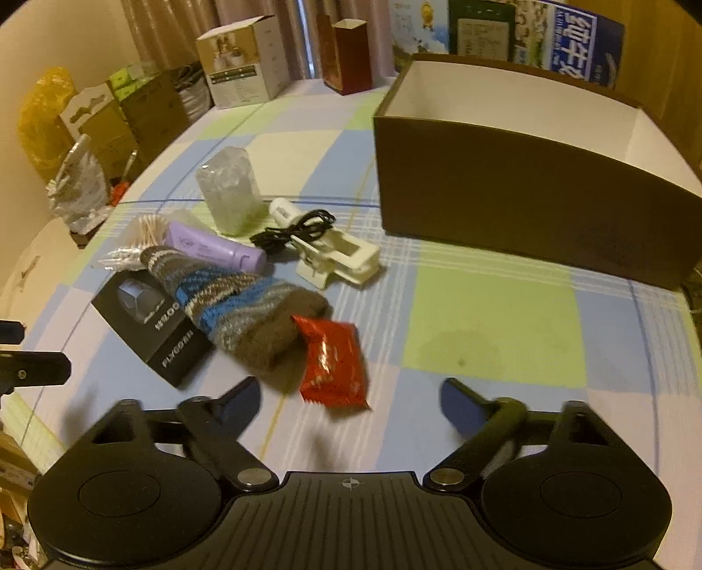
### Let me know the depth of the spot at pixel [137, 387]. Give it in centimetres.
It's roughly 23.9 centimetres from the lens.

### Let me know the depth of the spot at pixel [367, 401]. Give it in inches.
The depth is 8.6 inches.

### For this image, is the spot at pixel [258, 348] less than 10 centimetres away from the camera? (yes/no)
no

